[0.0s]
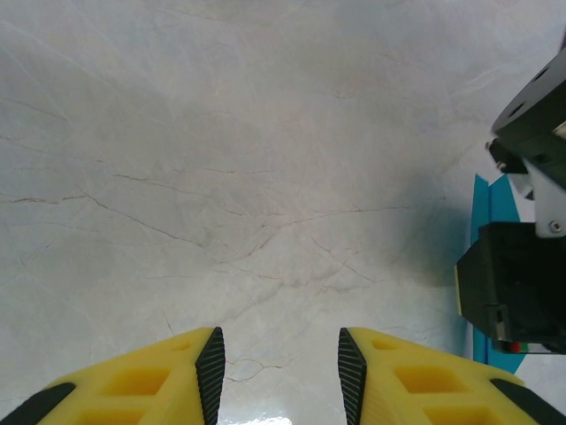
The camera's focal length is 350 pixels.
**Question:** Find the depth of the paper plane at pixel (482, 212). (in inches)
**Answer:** 9.5

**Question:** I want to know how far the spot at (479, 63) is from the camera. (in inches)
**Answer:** 13.4

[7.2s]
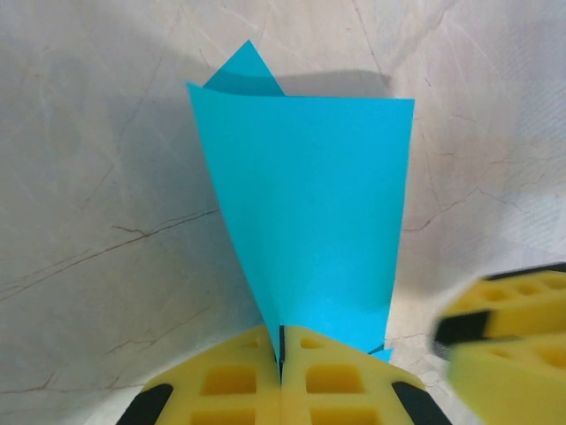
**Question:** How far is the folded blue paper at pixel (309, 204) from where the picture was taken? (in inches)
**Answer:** 4.3

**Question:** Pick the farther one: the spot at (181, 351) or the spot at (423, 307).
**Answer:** spot at (423, 307)

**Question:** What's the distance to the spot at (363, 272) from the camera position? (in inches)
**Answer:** 5.3

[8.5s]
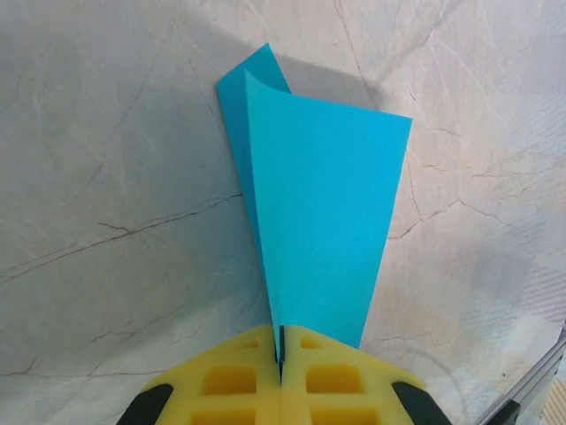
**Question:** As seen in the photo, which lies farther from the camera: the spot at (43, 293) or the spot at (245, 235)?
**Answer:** spot at (245, 235)

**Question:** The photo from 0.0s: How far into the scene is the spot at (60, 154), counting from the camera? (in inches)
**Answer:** 6.2

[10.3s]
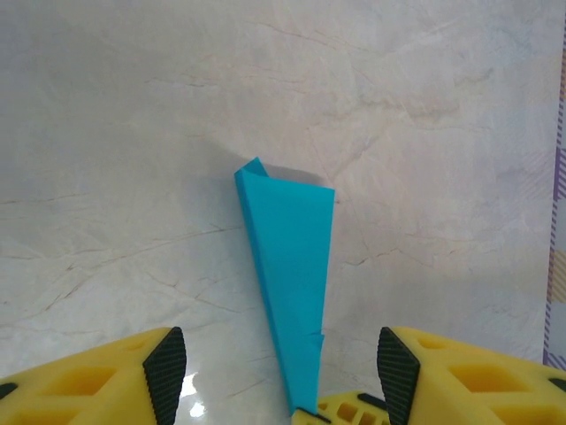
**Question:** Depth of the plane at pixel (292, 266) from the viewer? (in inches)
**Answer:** 8.8

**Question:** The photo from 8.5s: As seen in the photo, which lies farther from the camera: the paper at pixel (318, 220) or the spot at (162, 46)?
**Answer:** paper at pixel (318, 220)

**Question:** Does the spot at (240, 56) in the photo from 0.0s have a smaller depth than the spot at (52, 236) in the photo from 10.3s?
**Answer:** No.

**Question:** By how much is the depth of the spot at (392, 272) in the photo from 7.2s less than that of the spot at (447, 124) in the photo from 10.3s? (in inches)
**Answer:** 7.6

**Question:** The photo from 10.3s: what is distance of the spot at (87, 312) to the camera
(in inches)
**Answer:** 6.3

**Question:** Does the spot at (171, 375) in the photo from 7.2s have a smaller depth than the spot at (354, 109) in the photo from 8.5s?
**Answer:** Yes.

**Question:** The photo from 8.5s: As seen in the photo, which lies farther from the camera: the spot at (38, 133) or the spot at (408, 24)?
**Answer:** spot at (408, 24)

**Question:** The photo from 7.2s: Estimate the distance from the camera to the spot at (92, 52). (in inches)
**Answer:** 2.6

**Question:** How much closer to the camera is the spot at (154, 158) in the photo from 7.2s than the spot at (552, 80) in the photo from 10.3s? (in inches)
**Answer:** 17.4

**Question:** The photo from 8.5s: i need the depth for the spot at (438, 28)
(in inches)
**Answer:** 5.4

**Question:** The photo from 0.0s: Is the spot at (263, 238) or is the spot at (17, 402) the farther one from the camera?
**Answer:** spot at (263, 238)

